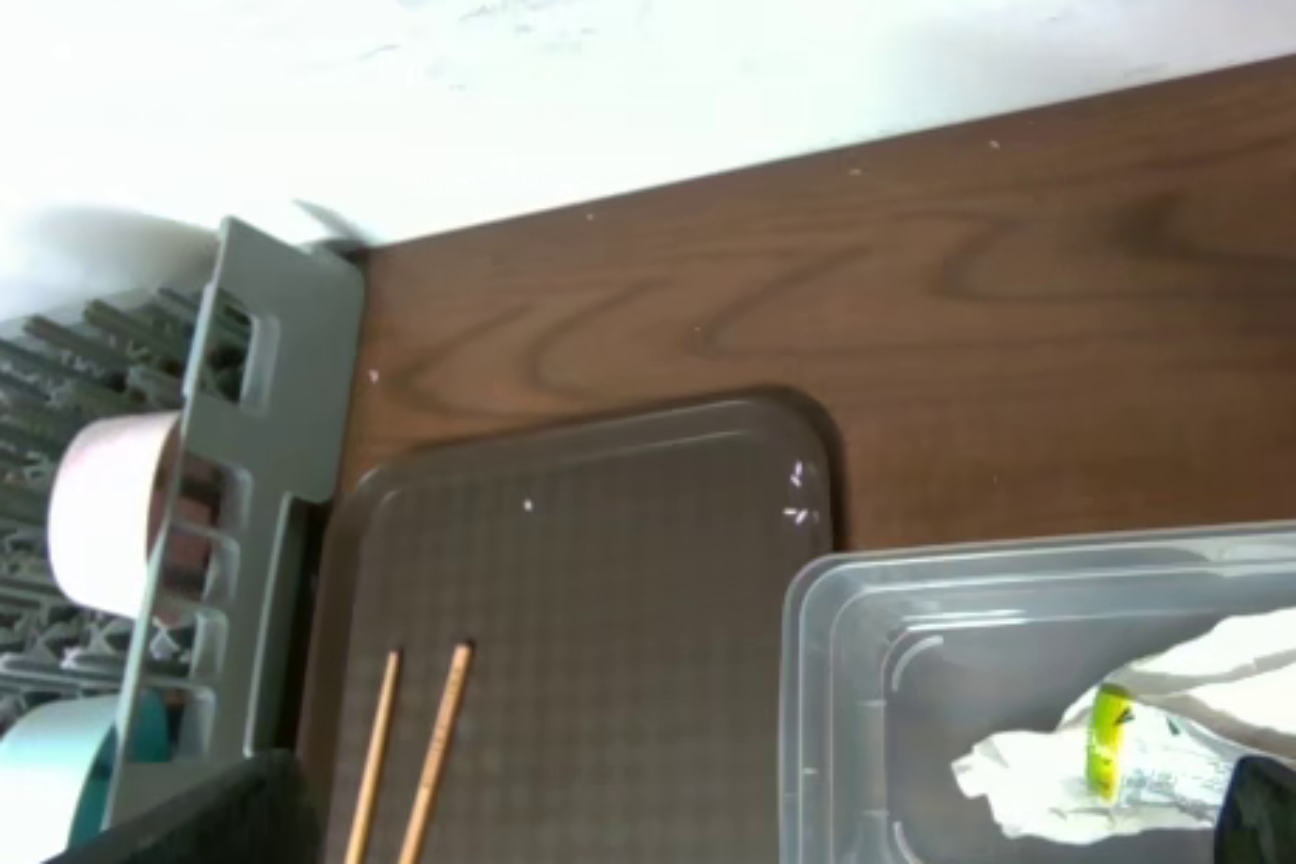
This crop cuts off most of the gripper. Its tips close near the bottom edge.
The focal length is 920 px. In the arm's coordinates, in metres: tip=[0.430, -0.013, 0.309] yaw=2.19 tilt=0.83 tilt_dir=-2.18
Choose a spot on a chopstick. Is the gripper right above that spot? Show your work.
Chopstick: at (464, 653)
Going straight down, the gripper lands at: (1022, 827)
Error right in the image ≈ -0.277 m
Error up in the image ≈ 0.084 m
Image right, in the arm's axes = (cos(yaw), sin(yaw)) = (cos(2.19), sin(2.19)) = (-0.580, 0.814)
Image up, in the arm's axes = (-sin(yaw), cos(yaw)) = (-0.814, -0.580)
Move = error right × image right + error up × image up = -0.277 × (-0.580, 0.814) + 0.084 × (-0.814, -0.580) = (0.092, -0.274) m
Goal = tip + move = (0.430, -0.013) + (0.092, -0.274) = (0.522, -0.287) m
Length of the move = √(0.092² + (-0.274)²) = 0.289 m
Lined up (within 0.02 m)? 0.289 ≥ 0.02, so no
